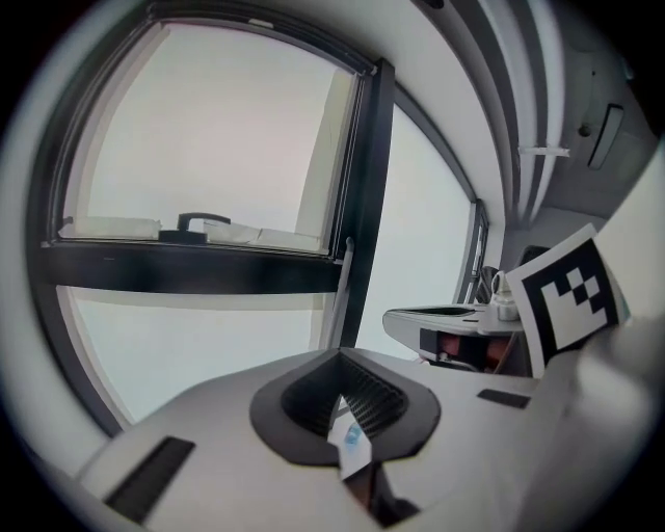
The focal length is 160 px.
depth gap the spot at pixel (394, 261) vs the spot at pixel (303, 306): 0.198 m
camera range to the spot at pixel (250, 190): 0.352 m
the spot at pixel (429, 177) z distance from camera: 0.764 m
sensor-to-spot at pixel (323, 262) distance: 0.426 m
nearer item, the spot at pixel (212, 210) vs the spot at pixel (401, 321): The spot at pixel (401, 321)
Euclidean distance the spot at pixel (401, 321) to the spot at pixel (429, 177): 0.989 m
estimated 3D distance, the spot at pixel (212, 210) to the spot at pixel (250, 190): 0.108 m
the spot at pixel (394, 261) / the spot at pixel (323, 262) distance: 0.400 m
